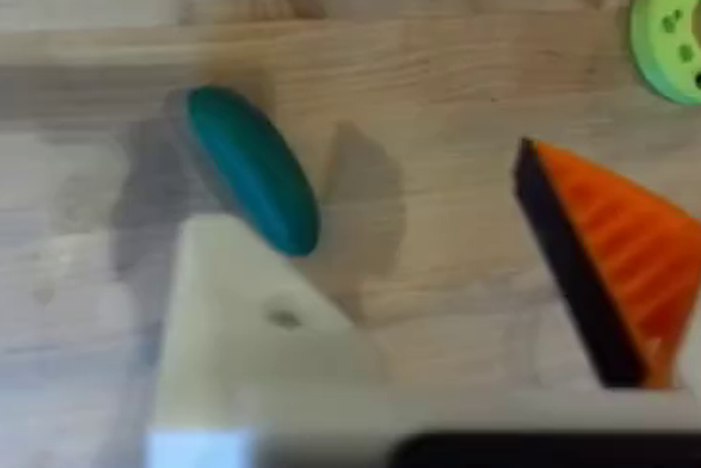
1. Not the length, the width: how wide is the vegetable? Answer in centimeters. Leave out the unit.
3.2
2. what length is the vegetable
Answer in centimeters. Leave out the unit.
8.8
